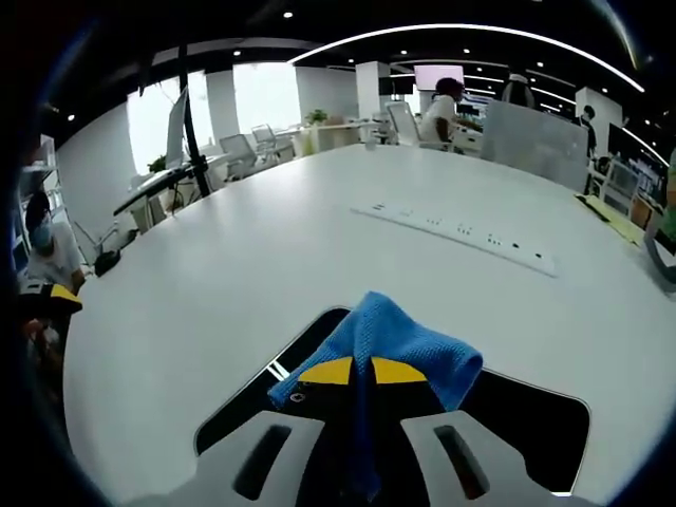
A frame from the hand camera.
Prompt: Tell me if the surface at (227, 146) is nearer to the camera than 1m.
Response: no

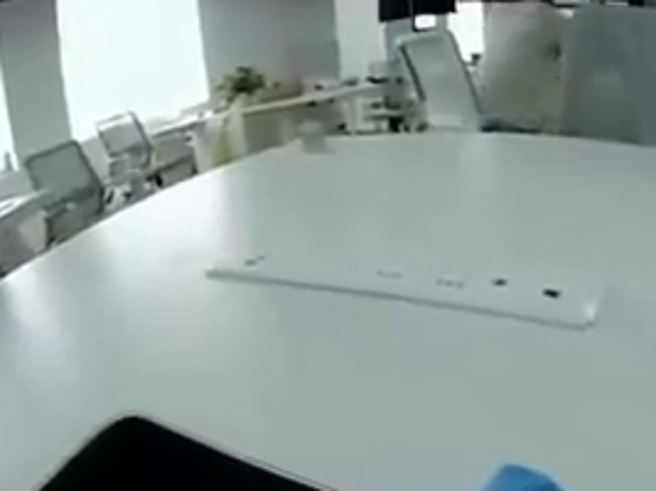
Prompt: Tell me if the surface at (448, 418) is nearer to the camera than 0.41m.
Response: yes

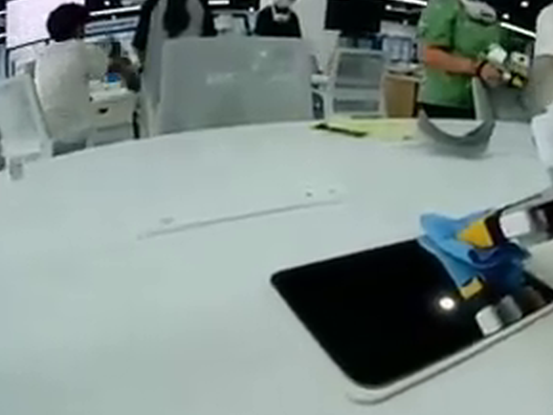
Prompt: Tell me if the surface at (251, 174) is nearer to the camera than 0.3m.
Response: no

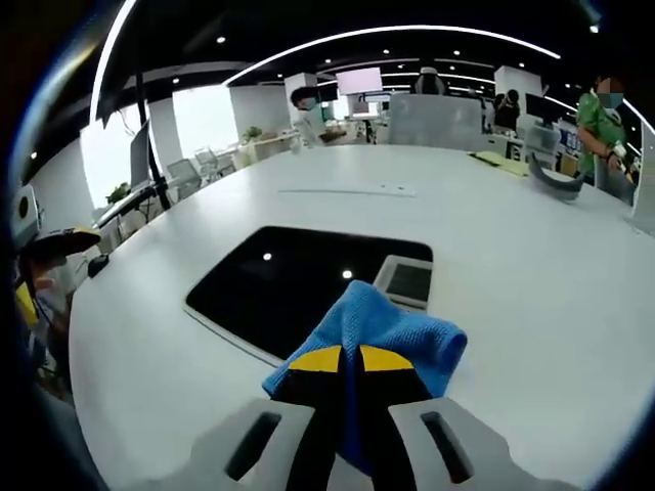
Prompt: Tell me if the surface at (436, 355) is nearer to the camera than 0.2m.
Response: yes

